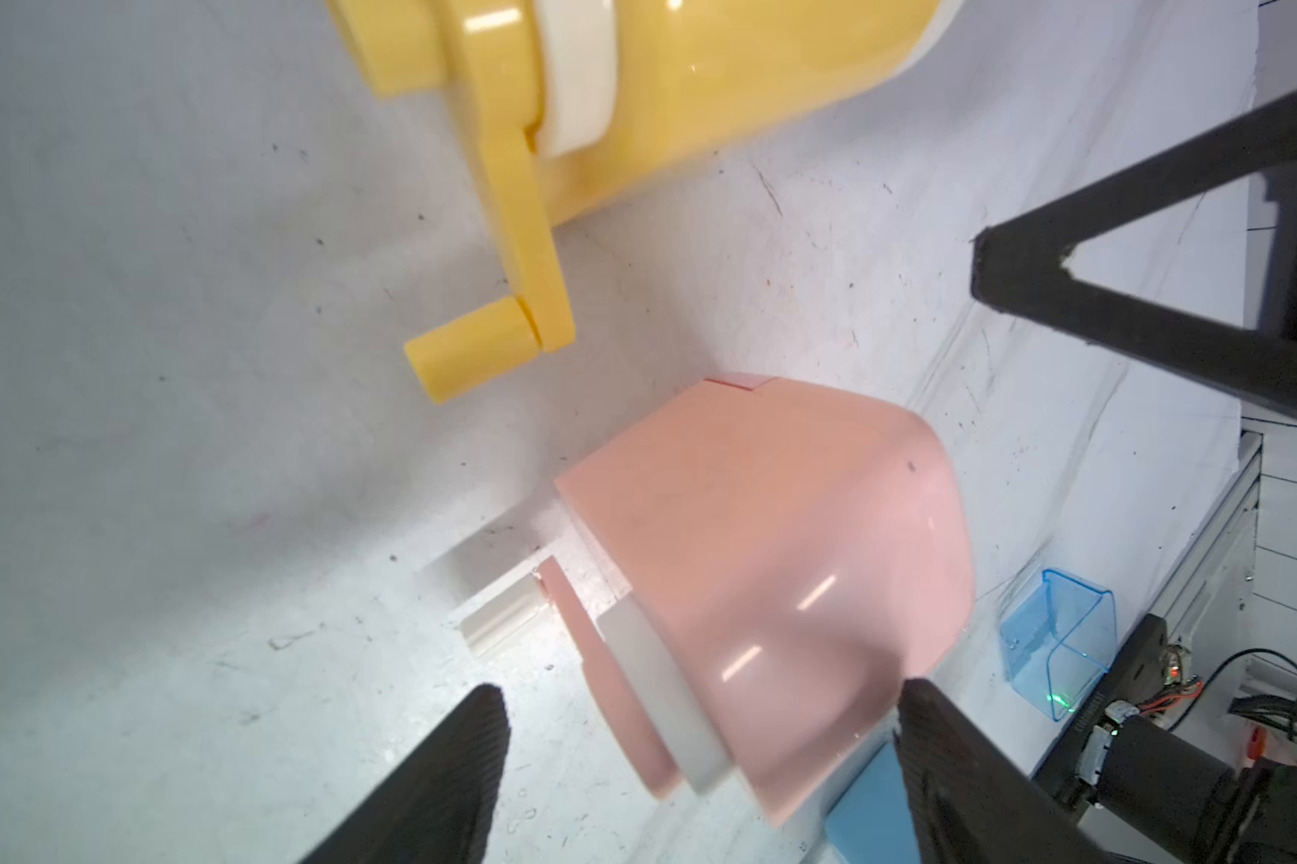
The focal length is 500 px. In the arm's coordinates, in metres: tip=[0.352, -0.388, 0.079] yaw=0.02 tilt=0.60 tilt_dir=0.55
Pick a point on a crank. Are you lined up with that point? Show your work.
Crank: at (502, 619)
Spot straight below the gripper: (672, 699)
Gap right in the picture: about -0.020 m
Gap up in the picture: about -0.007 m, ignoring height (the point only appears above the landing spot because of the viewpoint)
Picture right, in the arm's axes = (cos(yaw), sin(yaw)) = (cos(0.02), sin(0.02)) = (1.000, 0.020)
Picture up, in the arm's axes = (-sin(yaw), cos(yaw)) = (-0.020, 1.000)
Move = gap right * picture right + gap up * picture up = -0.020 * (1.000, 0.020) + (-0.007) * (-0.020, 1.000) = (-0.020, -0.007) m
Target = tip + move = (0.352, -0.388) + (-0.020, -0.007) = (0.332, -0.395) m
Distance to move = sqrt((-0.020)^2 + (-0.007)^2) = 0.021 m
Lined up (within 0.02 m)? 0.021 >= 0.02, so no
